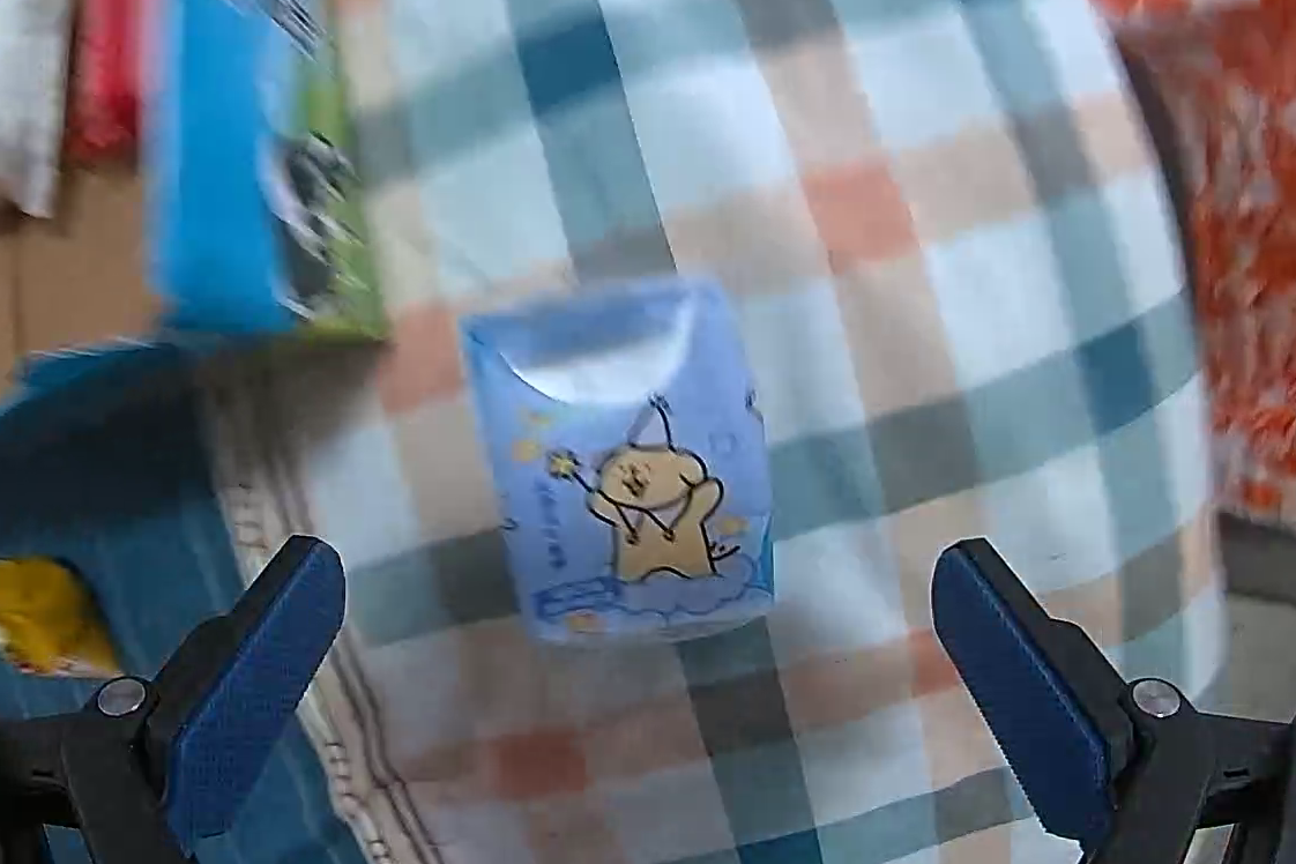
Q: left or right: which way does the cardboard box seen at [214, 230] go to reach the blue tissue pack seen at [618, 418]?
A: Right.
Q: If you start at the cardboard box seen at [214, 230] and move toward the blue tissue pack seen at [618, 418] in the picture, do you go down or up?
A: Down.
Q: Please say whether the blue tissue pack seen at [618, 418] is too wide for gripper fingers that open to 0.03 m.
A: Yes.
